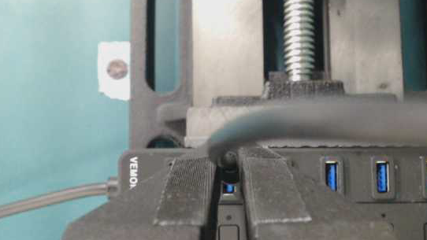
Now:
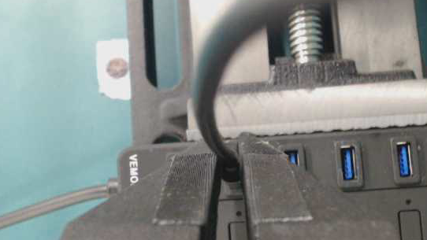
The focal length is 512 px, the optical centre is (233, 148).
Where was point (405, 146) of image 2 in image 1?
[384, 165]
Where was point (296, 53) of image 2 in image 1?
[290, 70]
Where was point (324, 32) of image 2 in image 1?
[316, 52]
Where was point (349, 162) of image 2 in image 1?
[332, 176]
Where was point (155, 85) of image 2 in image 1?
[153, 88]
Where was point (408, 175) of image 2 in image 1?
[385, 191]
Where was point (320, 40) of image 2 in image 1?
[312, 60]
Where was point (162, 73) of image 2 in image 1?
[160, 77]
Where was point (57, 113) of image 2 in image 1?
[57, 109]
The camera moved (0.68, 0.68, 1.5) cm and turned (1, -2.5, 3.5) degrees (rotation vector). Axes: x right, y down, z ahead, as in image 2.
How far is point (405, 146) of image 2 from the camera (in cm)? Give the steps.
Same point in image 1: (384, 165)
Lens distortion: small
Corrected for the turn = (384, 165) rotated by (-1, 2.5, -3.5) degrees = (410, 164)
Shift in y = 164 - 146 = 18 px
Pixels from centre = 164 - 148 = 16 px
Depth = (focal length × move down - pixels from centre × move ahead) / shift = (512 × 0.68 - 16 × 1.5) / 18 = (348.16 - 24) / 18 = 324.16 / 18 = 18.0 cm
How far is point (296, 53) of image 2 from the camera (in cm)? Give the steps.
Same point in image 1: (290, 70)
Lens distortion: small
Corrected for the turn = (290, 70) rotated by (-1, 2.5, -3.5) degrees = (308, 75)
Shift in y = 75 - 53 = 22 px
Pixels from centre = 75 - 148 = -73 px
Depth = (focal length × move down - pixels from centre × move ahead) / shift = (512 × 0.68 - (-73) × 1.5) / 22 = (348.16 - (-109.5)) / 22 = 457.66 / 22 = 20.8 cm
